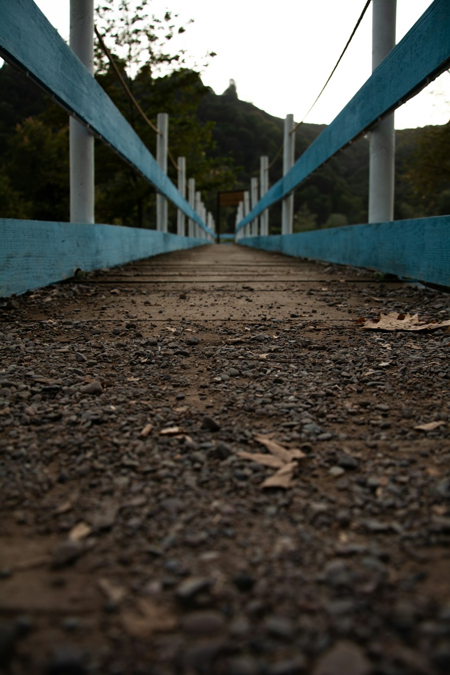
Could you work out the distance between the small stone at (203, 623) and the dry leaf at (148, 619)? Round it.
3 centimeters.
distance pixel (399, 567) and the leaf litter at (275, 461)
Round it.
13 centimeters.
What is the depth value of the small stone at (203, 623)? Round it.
38 centimeters.
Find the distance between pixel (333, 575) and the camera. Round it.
41 centimeters.
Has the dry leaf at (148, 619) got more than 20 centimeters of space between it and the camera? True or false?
True.
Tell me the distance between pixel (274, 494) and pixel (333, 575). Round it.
9 centimeters.
